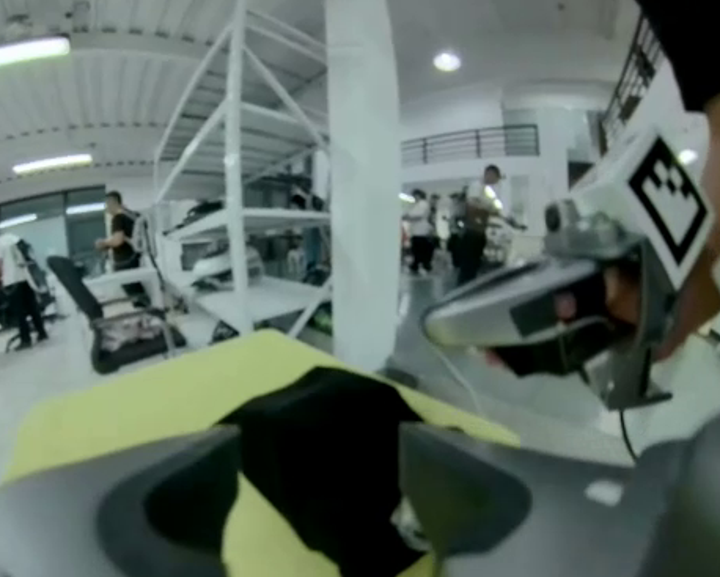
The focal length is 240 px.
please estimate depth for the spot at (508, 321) 12.2 cm
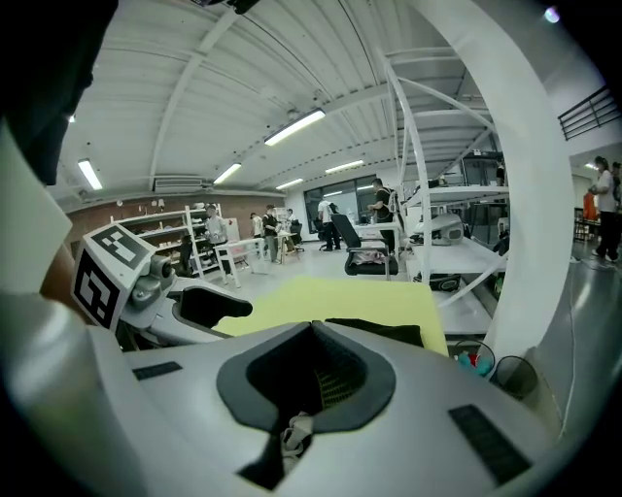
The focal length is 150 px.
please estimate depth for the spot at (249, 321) 42.1 cm
